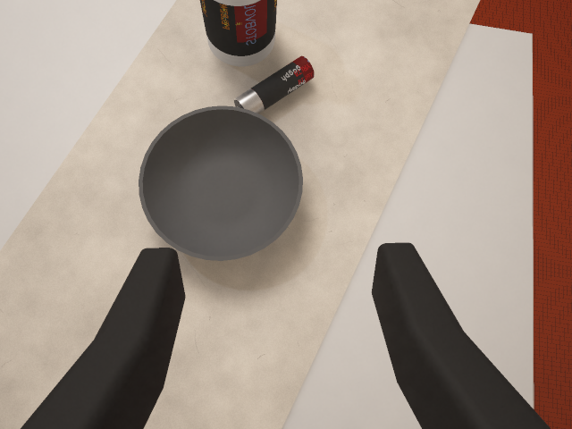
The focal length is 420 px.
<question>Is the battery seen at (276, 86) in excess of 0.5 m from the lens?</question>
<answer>No</answer>
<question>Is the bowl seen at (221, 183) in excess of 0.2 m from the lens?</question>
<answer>Yes</answer>
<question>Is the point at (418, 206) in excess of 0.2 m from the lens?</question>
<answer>Yes</answer>
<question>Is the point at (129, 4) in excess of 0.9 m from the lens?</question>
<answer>No</answer>
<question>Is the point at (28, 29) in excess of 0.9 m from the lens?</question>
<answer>No</answer>
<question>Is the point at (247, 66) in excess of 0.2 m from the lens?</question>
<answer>Yes</answer>
